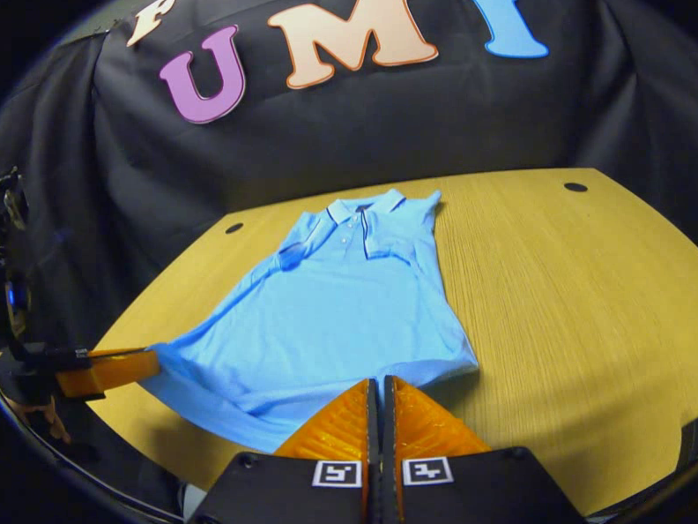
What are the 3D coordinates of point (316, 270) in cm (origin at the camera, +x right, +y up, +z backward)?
(-5.0, -1.5, -43.3)

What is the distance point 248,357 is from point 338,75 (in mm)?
643

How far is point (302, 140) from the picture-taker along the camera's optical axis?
633 mm

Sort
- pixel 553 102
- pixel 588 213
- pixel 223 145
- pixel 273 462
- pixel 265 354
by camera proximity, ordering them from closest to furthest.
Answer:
pixel 273 462 < pixel 265 354 < pixel 588 213 < pixel 553 102 < pixel 223 145

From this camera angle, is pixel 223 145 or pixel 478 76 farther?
pixel 223 145

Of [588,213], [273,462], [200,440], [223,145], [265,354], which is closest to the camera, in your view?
[273,462]

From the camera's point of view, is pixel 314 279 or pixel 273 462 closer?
pixel 273 462

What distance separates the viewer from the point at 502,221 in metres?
0.407

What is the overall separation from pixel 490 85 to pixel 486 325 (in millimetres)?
588

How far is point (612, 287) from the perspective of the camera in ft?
0.730

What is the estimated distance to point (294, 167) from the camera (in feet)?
2.258

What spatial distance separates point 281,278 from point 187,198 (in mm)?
537

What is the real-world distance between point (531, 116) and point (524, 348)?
0.610 meters

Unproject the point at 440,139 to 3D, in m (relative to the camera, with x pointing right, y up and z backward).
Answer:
(0.207, 0.326, -0.576)

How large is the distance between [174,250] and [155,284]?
1.014ft

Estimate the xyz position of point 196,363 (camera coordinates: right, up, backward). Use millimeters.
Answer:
(-209, -153, -317)

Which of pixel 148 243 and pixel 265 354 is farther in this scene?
pixel 148 243

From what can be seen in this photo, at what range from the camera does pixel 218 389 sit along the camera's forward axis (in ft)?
0.886

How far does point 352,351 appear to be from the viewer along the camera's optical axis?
28.6cm

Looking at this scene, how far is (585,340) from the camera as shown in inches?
7.56

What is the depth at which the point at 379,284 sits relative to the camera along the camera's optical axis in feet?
1.201

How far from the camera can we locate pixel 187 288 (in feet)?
1.673

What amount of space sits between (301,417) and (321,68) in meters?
0.710
